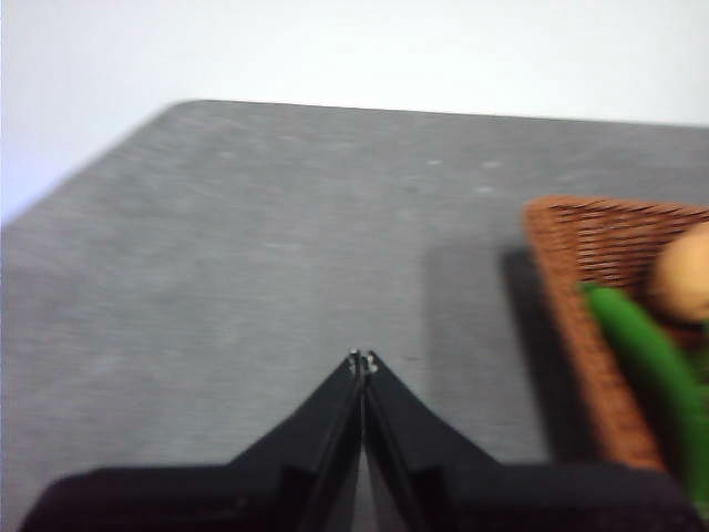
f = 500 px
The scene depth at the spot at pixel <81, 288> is 35.2 cm.
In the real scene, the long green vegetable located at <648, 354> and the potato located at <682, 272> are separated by 7.2 cm, point to point.
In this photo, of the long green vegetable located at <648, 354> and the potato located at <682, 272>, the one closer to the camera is the long green vegetable.
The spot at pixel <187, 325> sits 32.4 cm from the camera.
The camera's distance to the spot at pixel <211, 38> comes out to 69.5 cm.
